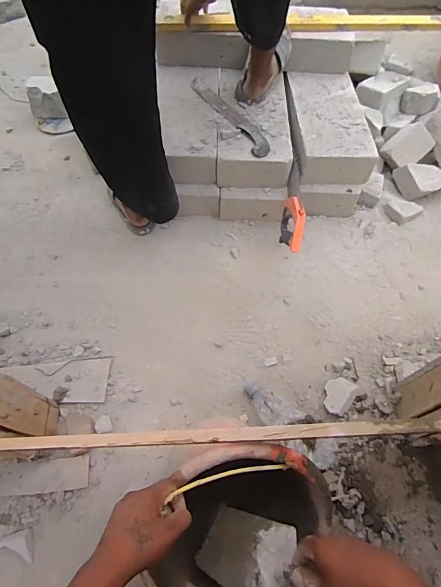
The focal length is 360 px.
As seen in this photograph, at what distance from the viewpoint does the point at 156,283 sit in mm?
994

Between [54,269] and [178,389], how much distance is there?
1.629ft

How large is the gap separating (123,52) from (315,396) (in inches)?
30.87

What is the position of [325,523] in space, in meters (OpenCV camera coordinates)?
(0.171, 0.377, 0.595)

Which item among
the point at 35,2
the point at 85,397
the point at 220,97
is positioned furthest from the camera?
the point at 220,97

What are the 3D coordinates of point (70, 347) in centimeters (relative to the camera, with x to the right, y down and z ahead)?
(-38.2, 13.6, 92.5)

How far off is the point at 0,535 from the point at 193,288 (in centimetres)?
67.9

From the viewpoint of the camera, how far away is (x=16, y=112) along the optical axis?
1420 mm

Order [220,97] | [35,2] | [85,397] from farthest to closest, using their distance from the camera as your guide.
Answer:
1. [220,97]
2. [85,397]
3. [35,2]

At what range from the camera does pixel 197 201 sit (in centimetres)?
109.7

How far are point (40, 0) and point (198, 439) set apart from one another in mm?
639

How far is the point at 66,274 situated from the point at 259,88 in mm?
779

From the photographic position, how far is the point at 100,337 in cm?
93.6

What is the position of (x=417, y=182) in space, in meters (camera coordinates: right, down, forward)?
(0.638, -0.361, 1.180)

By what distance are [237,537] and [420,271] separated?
876 mm

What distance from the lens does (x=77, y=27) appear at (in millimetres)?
499

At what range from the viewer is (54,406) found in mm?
827

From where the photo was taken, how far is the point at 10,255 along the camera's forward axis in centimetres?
106.8

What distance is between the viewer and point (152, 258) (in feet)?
3.417

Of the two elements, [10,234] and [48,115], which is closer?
[10,234]

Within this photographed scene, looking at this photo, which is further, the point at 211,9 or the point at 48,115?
the point at 48,115

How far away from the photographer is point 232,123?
1.048 meters

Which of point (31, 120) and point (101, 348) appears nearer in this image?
point (101, 348)
